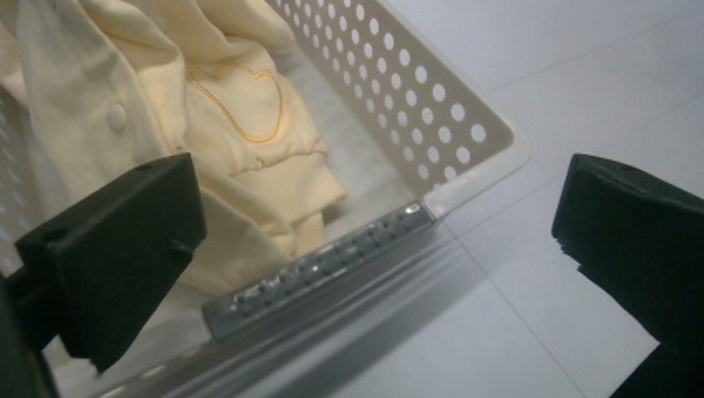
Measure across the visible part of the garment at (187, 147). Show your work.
True size: about 16.6 cm
Edge pixels: (29, 147), (326, 147)
Apparent size = 326 - 29 = 297 px
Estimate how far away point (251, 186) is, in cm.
17.5
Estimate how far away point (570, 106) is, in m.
0.31
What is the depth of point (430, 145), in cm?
19.9
